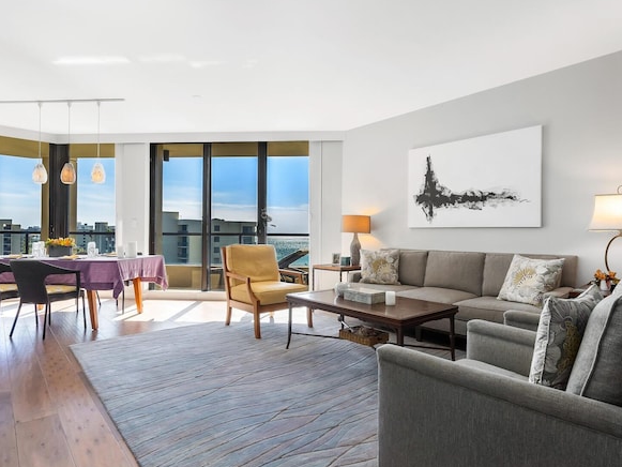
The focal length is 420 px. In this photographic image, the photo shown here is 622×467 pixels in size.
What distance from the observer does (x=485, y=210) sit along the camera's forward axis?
14.4ft

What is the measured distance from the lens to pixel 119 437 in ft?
6.96

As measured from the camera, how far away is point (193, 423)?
2259 mm

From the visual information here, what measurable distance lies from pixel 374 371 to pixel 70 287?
3209 mm

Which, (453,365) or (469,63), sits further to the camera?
(469,63)

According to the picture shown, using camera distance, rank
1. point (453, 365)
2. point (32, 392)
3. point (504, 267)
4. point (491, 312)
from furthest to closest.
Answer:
point (504, 267) → point (491, 312) → point (32, 392) → point (453, 365)

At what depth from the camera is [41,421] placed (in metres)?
2.28

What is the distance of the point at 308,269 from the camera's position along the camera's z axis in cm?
631

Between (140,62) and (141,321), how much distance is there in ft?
8.98

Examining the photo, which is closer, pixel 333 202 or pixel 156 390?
pixel 156 390

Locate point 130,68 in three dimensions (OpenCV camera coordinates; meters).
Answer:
(-1.62, -1.48, 3.77)

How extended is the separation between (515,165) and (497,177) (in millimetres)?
212

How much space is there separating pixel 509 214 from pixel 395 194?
4.89ft

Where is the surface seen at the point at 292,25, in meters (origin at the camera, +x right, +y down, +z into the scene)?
(-0.13, -1.46, 2.97)

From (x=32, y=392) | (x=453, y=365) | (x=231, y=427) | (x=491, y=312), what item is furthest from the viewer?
(x=491, y=312)

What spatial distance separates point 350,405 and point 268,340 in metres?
1.53

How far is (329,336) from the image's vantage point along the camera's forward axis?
3586 mm

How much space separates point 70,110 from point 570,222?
5603mm

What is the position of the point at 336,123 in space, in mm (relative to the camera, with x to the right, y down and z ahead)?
(343, -1472, 5680)

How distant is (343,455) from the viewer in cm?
196

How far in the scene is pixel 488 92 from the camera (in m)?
4.36

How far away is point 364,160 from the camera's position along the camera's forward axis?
5745 millimetres

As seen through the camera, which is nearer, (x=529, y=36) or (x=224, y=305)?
(x=529, y=36)
